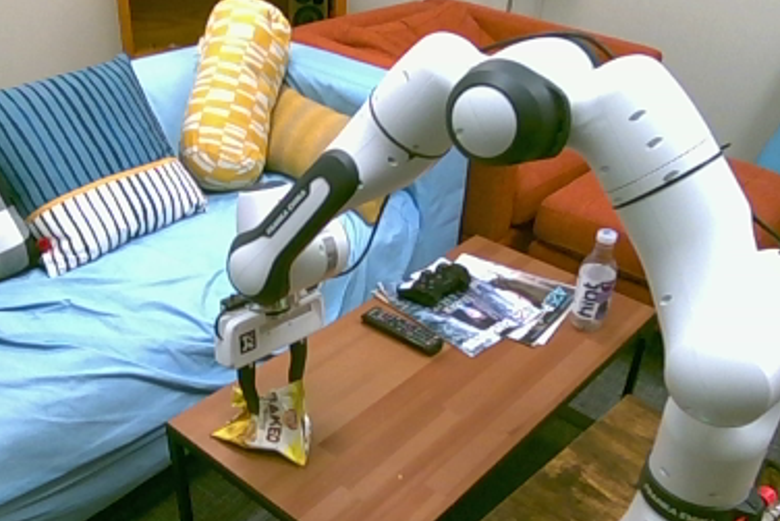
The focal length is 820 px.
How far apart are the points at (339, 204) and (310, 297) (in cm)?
31.9
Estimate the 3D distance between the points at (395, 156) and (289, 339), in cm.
41.6
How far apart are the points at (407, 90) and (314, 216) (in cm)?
18.3
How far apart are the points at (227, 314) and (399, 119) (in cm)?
41.2
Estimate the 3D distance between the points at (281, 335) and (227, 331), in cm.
10.4
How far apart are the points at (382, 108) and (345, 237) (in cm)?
24.5
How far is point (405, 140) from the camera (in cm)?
91.5
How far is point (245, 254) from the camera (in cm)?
104.7
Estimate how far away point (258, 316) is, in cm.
120.4
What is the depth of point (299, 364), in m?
1.31
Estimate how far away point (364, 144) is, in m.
0.94
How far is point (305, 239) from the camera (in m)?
1.00
